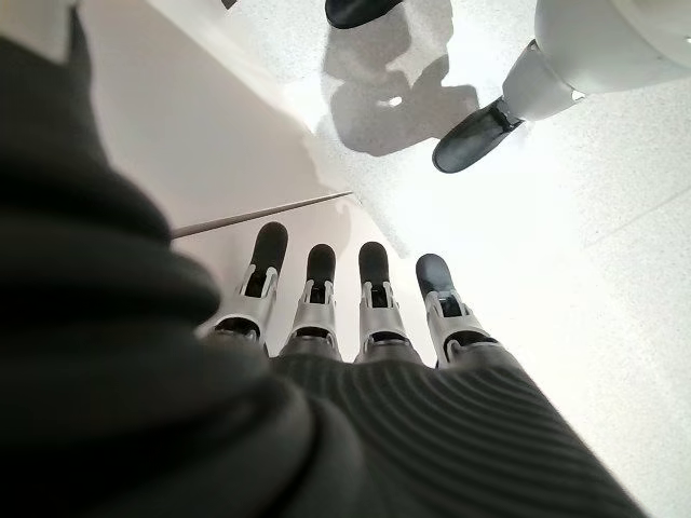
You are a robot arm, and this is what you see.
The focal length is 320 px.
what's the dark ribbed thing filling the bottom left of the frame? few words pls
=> black ribbed rubber-like covering
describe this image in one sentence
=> A wrist camera view of a robotic hand with grey, black-tipped fingers and a black ribbed covering, above a brightly lit pale speckled surface with shadows and part of another white and black robotic hand at the top right.
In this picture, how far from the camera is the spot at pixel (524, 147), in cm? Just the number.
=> 49.7
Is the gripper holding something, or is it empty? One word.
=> empty
